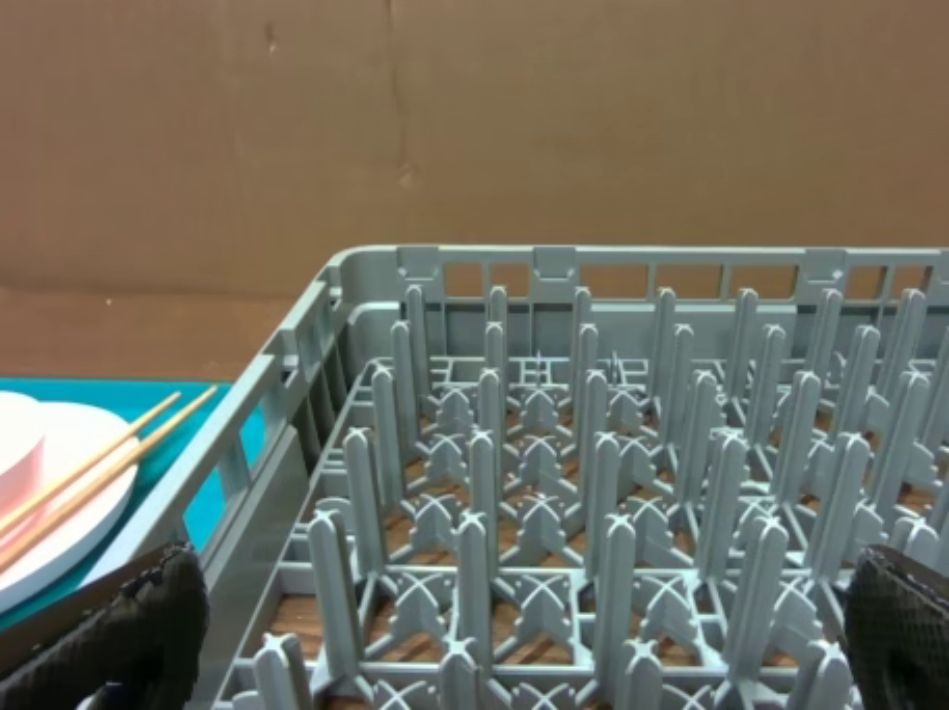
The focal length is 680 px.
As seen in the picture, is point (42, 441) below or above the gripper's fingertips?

above

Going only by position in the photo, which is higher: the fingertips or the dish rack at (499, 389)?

the dish rack at (499, 389)

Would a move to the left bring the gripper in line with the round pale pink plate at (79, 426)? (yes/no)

yes

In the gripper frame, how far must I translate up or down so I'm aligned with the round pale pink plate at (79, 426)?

down: 14.4 centimetres

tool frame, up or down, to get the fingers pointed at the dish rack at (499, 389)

down

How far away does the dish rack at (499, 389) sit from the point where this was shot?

around 38.3 centimetres

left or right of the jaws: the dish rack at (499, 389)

left

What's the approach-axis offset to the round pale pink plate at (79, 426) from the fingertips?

around 26.4 centimetres

